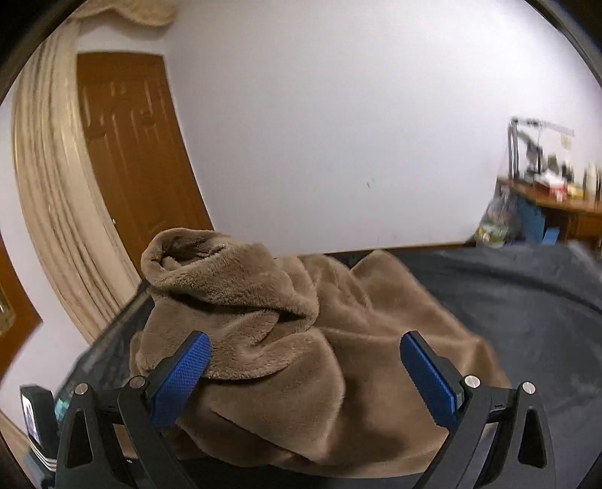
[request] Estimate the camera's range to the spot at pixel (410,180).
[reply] 1255 mm
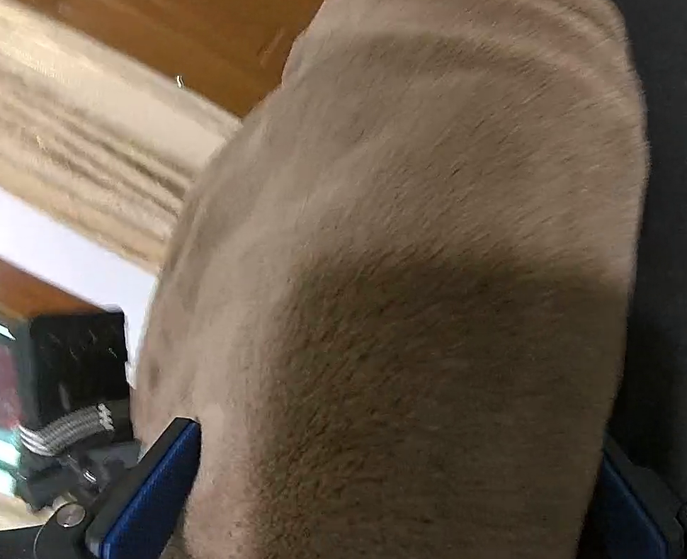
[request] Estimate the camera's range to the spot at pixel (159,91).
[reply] 901 mm
